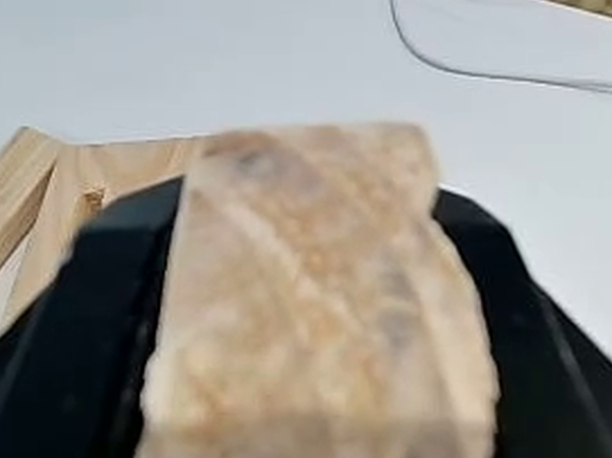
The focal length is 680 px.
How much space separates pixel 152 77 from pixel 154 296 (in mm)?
312

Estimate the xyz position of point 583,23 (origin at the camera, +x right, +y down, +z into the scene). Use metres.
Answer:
(0.137, -0.102, 0.332)

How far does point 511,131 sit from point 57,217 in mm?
206

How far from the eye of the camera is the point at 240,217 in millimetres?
71

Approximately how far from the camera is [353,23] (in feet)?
1.18

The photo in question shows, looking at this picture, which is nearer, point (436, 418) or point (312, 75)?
point (436, 418)

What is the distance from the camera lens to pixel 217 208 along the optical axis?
0.236ft

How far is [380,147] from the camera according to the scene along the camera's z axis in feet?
0.27

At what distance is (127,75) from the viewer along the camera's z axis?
36.5cm

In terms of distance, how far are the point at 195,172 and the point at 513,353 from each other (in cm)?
3.9

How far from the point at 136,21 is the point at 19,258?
16.0 centimetres

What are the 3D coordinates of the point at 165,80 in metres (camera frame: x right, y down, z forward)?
(-0.075, -0.080, 0.358)

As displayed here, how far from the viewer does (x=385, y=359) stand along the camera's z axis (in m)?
0.07

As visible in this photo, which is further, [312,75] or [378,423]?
[312,75]

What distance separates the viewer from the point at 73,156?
321 mm

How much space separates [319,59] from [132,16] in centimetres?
12.4

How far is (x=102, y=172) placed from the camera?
314 mm

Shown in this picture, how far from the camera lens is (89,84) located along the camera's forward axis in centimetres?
36.5

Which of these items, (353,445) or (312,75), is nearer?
(353,445)

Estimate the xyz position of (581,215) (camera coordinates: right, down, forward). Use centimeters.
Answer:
(11.0, -0.6, 27.8)
